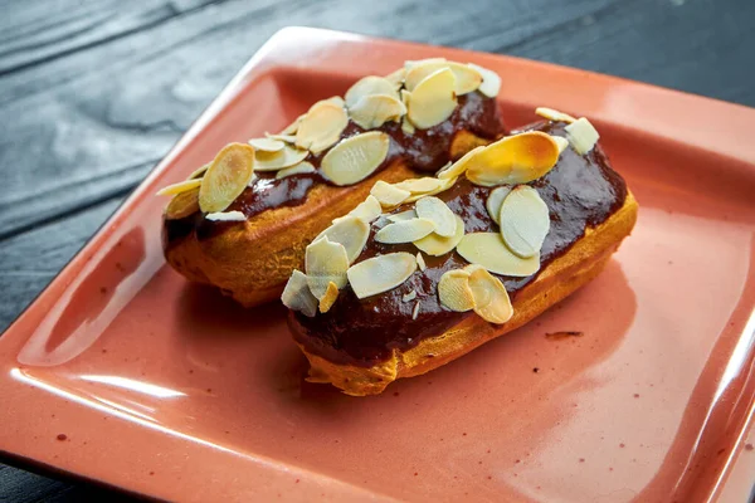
Prompt: Say the depth of the caramel colored pastry at pixel x=458, y=257.
Response: 32.0 cm

Prompt: I need the length of the toasted almond slice at pixel x=514, y=160.
Response: 2.3 cm

Prompt: how wide the toasted almond slice at pixel x=514, y=160 is?
Response: 1.1 cm

Prompt: How wide does the hand have to open to take the caramel colored pastry at pixel x=458, y=257?
Response: 4.1 cm

Prompt: Along the viewing direction, how far away is the toasted almond slice at pixel x=514, y=160?
Response: 33.4 cm

